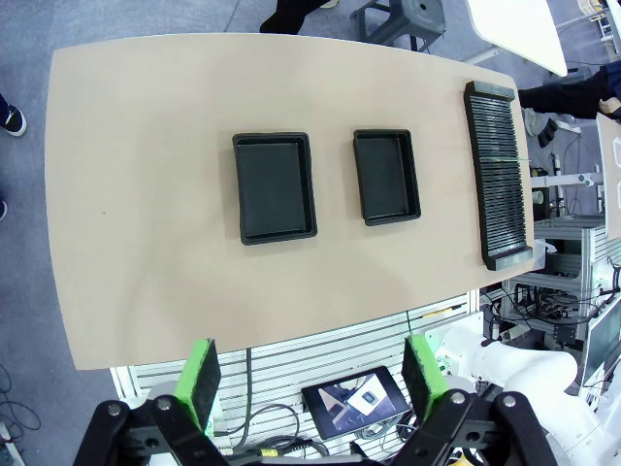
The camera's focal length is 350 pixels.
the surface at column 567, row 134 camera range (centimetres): 248.4
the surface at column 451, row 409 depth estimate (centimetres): 9.3
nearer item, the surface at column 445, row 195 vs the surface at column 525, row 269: surface at column 445, row 195
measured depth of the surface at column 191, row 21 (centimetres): 131.7
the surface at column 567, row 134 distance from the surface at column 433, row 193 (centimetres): 283.1
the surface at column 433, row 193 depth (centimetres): 75.7
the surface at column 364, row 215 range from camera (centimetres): 66.5
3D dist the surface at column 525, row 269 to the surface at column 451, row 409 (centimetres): 100.7
